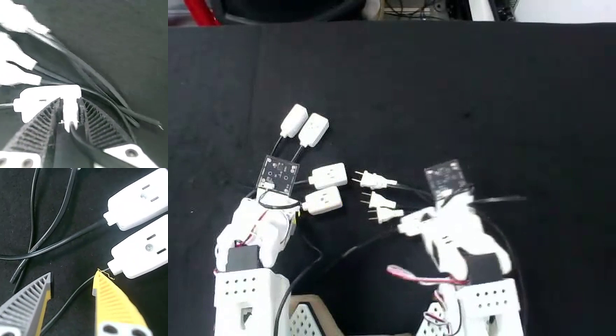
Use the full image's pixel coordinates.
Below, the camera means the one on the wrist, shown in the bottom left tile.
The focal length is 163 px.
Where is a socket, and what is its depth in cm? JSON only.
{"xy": [145, 252], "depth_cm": 12.0}
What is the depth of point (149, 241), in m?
0.12
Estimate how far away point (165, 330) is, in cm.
12.6
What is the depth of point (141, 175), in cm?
15.1
